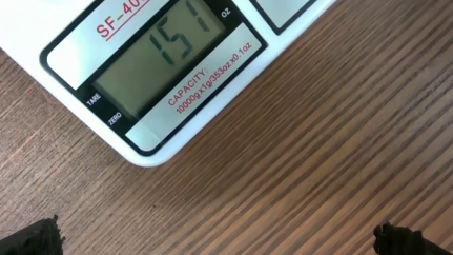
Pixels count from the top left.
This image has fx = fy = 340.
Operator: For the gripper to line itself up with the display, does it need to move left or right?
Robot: left
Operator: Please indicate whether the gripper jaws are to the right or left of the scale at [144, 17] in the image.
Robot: right
